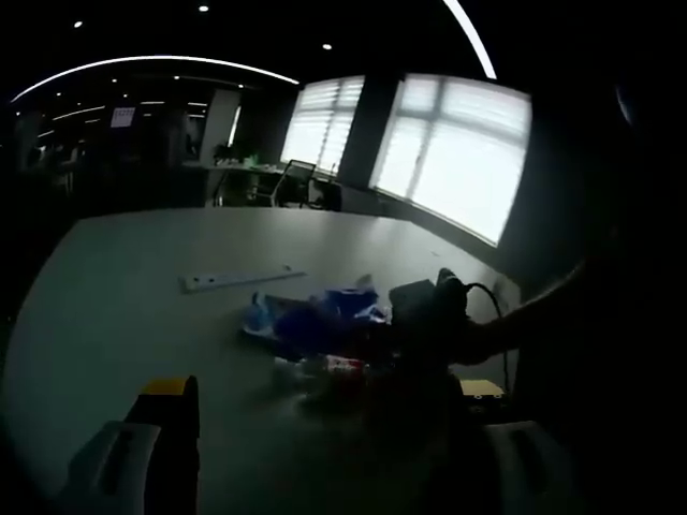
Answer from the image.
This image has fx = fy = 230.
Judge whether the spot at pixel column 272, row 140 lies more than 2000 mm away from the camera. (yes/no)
Yes.
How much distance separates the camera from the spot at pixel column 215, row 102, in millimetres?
~3458 mm.
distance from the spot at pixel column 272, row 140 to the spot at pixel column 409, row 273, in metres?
~4.794 m.
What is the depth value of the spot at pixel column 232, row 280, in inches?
~17.6 in.
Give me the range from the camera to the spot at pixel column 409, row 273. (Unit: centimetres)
~71.1 cm.
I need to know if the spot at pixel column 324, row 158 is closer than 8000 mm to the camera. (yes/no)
Yes.
